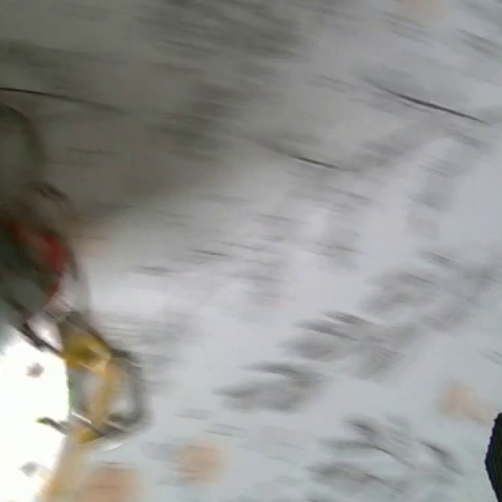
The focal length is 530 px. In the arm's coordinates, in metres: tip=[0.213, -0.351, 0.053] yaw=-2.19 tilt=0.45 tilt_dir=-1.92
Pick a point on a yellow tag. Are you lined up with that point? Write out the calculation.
Yellow tag: at (89, 356)
Spot straight below the gripper: (160, 343)
Gap right in the picture ≈ -0.017 m
Gap up in the picture ≈ 0.000 m
Picture right, in the arm's axes = (cos(yaw), sin(yaw)) = (cos(-2.19), sin(-2.19)) = (-0.580, -0.814)
Picture up, in the arm's axes = (-sin(yaw), cos(yaw)) = (0.814, -0.580)
Move = gap right × picture right + gap up × picture up = -0.017 × (-0.580, -0.814) + 0.000 × (0.814, -0.580) = (0.010, 0.014) m
Goal = tip + move = (0.213, -0.351) + (0.010, 0.014) = (0.223, -0.337) m
Length of the move = √(0.010² + 0.014²) = 0.017 m
Lined up (within 0.02 m)? 0.017 < 0.02, so yes
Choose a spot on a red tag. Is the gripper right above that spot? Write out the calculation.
Red tag: at (42, 250)
Spot straight below the gripper: (160, 343)
Gap right in the picture ≈ -0.025 m
Gap up in the picture ≈ 0.028 m
Picture right, in the arm's axes = (cos(yaw), sin(yaw)) = (cos(-2.19), sin(-2.19)) = (-0.580, -0.814)
Picture up, in the arm's axes = (-sin(yaw), cos(yaw)) = (0.814, -0.580)
Move = gap right × picture right + gap up × picture up = -0.025 × (-0.580, -0.814) + 0.028 × (0.814, -0.580) = (0.037, 0.004) m
Goal = tip + move = (0.213, -0.351) + (0.037, 0.004) = (0.250, -0.347) m
Length of the move = √(0.037² + 0.004²) = 0.037 m
Lined up (within 0.02 m)? 0.037 ≥ 0.02, so no
